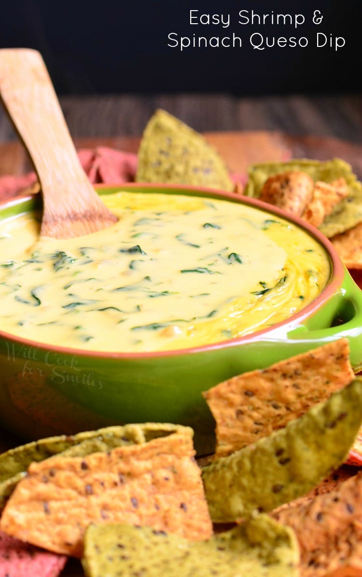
est. distance the green tortilla chip @ (178,155) to the tortilla chip @ (276,394) (centimeters): 23.3
Euclidean distance point (337,213) to point (291,349) (centimeters): 15.4
camera-to-tortilla chip @ (276,394) distance (centimeters): 38.5
farther one between the green tortilla chip @ (178,155) and point (43,318): green tortilla chip @ (178,155)
shallower of point (279,282) and point (337,213): point (279,282)
estimated depth of point (291,349) (centimeters): 39.6
point (43,318) to point (279,282) straight line (centimeters): 9.2
